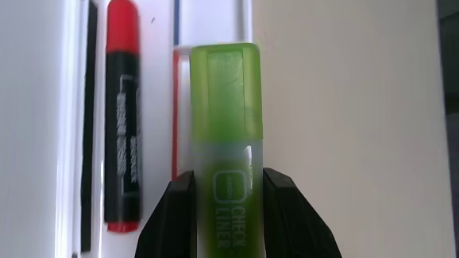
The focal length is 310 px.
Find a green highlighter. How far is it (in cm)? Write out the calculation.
Location: (227, 145)
Edges: (195, 175), (262, 173)
Apparent span = sqrt((262 - 195)^2 + (175 - 173)^2) = 67 px
Physical span: about 2.5 cm
Depth = focal length * physical span / apparent span = 310 * 2.5 / 67 = 11.6 cm
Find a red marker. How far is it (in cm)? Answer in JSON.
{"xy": [121, 121], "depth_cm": 15.7}
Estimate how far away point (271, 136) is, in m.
0.161
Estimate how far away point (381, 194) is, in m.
0.150
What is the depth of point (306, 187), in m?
0.156
